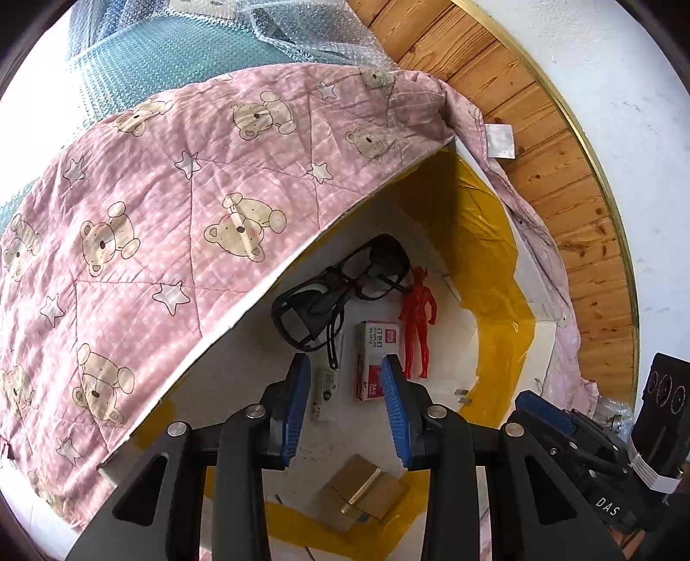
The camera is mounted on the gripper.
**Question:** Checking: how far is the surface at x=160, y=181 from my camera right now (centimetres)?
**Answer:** Roughly 17.5 cm.

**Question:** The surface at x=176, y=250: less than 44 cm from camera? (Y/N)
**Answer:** Y.

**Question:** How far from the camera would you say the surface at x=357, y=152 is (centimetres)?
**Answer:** Roughly 26.0 cm.

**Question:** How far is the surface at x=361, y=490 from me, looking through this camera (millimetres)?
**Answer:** Roughly 174 mm.

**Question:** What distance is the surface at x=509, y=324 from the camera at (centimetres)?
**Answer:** Roughly 27.5 cm.

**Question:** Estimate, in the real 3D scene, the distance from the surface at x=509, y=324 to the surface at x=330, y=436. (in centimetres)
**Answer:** Roughly 23.9 cm.

